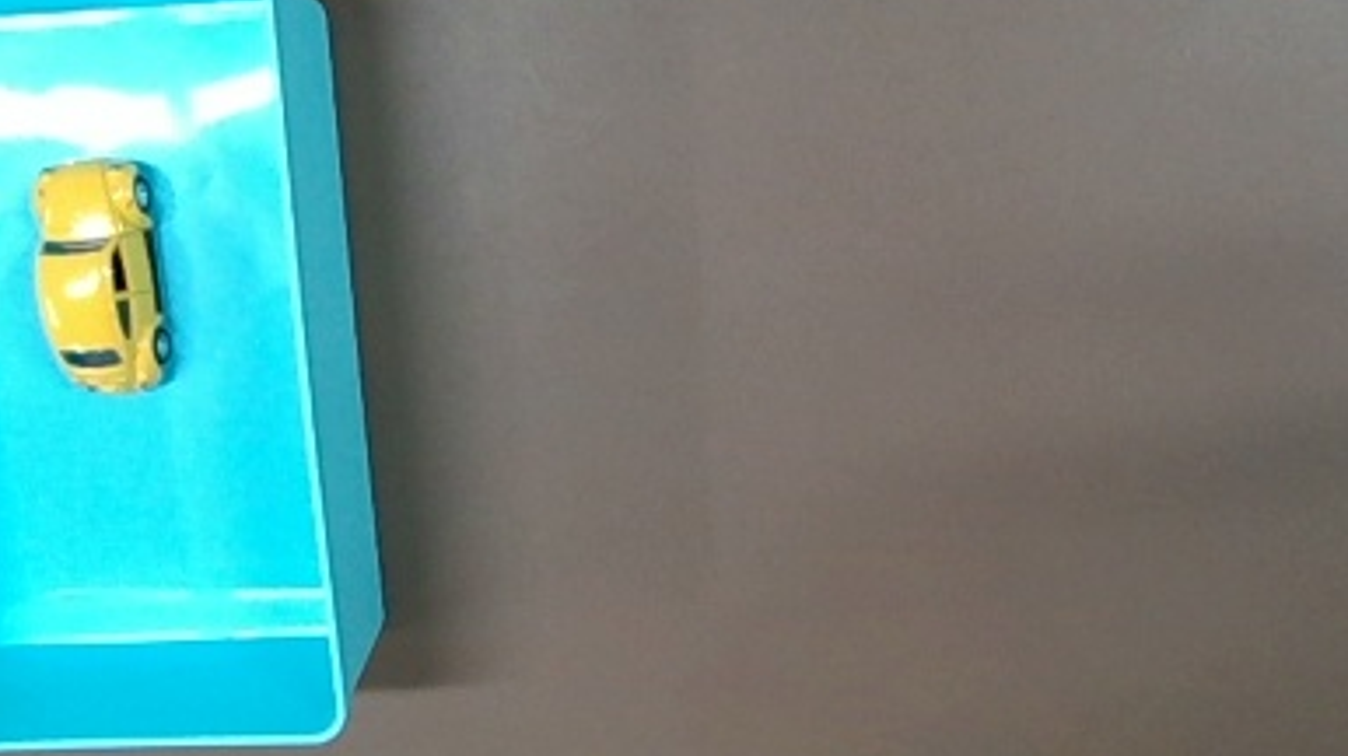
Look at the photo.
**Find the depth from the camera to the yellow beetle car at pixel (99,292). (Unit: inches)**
I'd estimate 23 inches.

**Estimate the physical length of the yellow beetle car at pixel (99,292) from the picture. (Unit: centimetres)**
I'd say 10 centimetres.

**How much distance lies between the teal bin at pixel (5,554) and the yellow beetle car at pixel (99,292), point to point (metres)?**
The distance is about 0.16 metres.

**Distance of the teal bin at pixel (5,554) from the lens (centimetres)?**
The teal bin at pixel (5,554) sits about 66 centimetres away.

